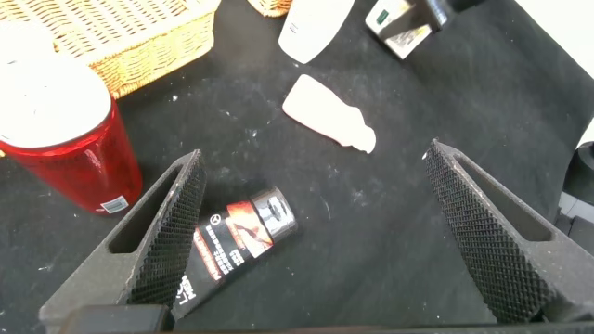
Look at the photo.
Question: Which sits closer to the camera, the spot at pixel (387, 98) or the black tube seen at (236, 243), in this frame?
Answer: the black tube seen at (236, 243)

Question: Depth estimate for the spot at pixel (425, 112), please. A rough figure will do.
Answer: 43 cm

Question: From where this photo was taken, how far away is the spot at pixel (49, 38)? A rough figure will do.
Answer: 27 cm

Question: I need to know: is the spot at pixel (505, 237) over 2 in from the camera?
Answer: yes

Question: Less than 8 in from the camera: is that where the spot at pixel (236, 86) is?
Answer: no

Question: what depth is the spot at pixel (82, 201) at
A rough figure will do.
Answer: 22 cm

